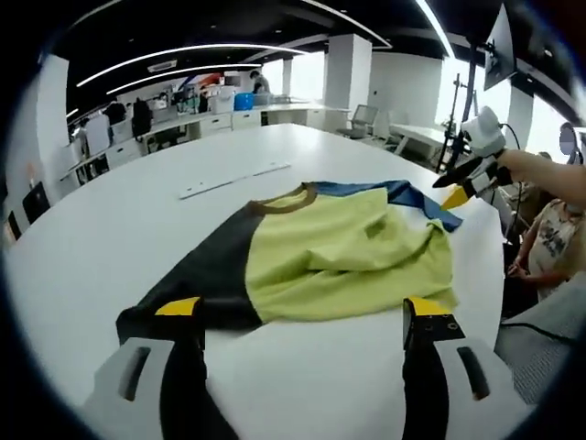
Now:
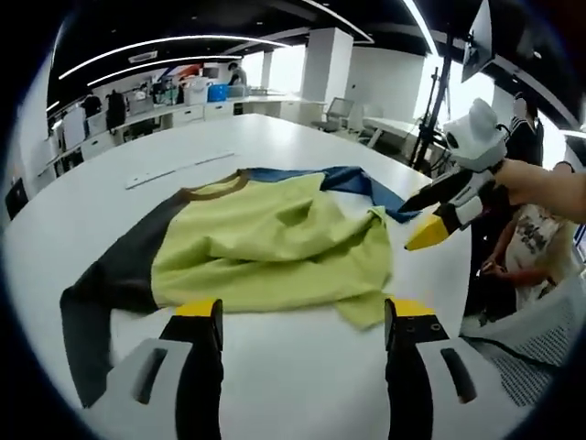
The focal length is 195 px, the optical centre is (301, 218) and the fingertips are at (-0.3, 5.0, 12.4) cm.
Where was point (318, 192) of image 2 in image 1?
[387, 206]
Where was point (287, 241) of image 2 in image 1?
[379, 252]
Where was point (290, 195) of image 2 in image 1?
[363, 209]
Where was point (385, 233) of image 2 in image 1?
[445, 242]
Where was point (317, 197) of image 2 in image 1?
[389, 211]
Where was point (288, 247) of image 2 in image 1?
[380, 258]
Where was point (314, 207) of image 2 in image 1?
[390, 221]
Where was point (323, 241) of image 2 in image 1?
[404, 251]
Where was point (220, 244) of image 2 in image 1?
[322, 257]
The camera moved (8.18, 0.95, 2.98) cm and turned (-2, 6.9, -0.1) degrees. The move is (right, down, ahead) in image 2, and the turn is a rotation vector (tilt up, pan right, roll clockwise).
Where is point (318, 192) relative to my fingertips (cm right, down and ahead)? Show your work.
Same point in image 1: (387, 206)
Lens distortion: too large to triangulate
Estimated depth ≈ 28.5 cm
Right of the camera = (x - centre x) × depth / focal length = (318 - 301) × 28.5 / 195 = 2.5 cm
Down from the camera = (y - centre y) × depth / focal length = (192 - 218) × 28.5 / 195 = -3.8 cm
From the fingertips = (right, down, depth) - fingertips = (2.5, -3.8, 28.5) - (-0.3, 5.0, 12.4) = (2.8, -8.8, 16.1) cm
Between the fingers? no
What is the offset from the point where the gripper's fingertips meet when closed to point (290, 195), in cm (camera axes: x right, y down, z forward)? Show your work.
Same point in image 1: (363, 209)
Lens distortion: small
With the camera's turn undone = (363, 209) rotated by (2, -6.9, 0.1) degrees = (338, 203)
Disparity in x = 338 - 290 = 48 px
Pixels from centre = 338 - 301 = 37 px
Depth = (focal length × move right - pixels from centre × move ahead) / disparity = (195 × 8.18 - 37 × 2.98) / 48 = (1595.1 - 110.26) / 48 = 1484.84 / 48 = 30.9 cm
Right of the camera = (x - centre x) × depth / focal length = (290 - 301) × 30.9 / 195 = -1.7 cm
Down from the camera = (y - centre y) × depth / focal length = (195 - 218) × 30.9 / 195 = -3.6 cm
From the fingertips = (right, down, depth) - fingertips = (-1.7, -3.6, 30.9) - (-0.3, 5.0, 12.4) = (-1.4, -8.6, 18.5) cm
Between the fingers? no
